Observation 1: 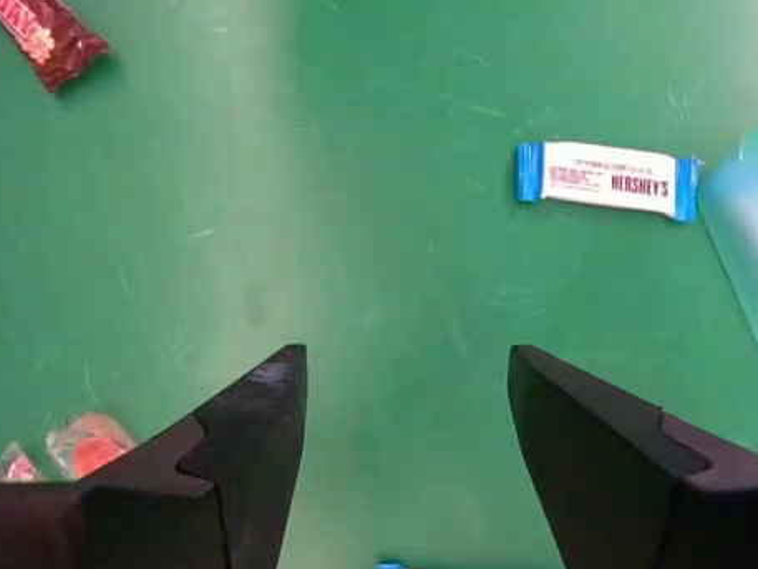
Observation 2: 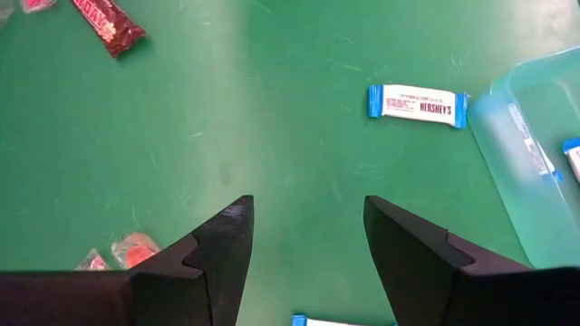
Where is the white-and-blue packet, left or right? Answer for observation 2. right
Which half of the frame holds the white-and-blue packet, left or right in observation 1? right
